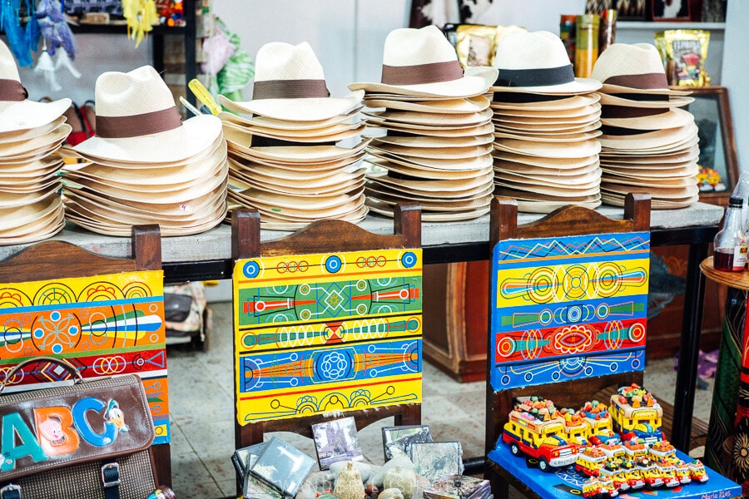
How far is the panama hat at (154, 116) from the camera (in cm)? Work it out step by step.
Endpoints: (76, 145), (211, 145)
Actual size: about 35.2 cm
Apparent size = 211 - 76 = 135 px
Focal length: about 820 px
Distance = focal length * actual size / apparent size = 820 * 35.2 / 135 = 213.8 cm
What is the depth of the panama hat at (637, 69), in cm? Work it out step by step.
Endpoints: (590, 77), (667, 79)
Actual size: about 24.9 cm
Apparent size = sqrt((667 - 590)^2 + (79 - 77)^2) = 77 px
Distance = focal length * actual size / apparent size = 820 * 24.9 / 77 = 265.2 cm
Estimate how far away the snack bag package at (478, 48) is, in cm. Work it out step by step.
Endpoints: (476, 24), (476, 66)
Actual size: about 23.4 cm
Apparent size = 66 - 24 = 42 px
Distance = focal length * actual size / apparent size = 820 * 23.4 / 42 = 456.9 cm
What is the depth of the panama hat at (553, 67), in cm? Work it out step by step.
Endpoints: (495, 82), (601, 85)
Actual size: about 33.1 cm
Apparent size = sqrt((601 - 495)^2 + (85 - 82)^2) = 106 px
Distance = focal length * actual size / apparent size = 820 * 33.1 / 106 = 256.1 cm
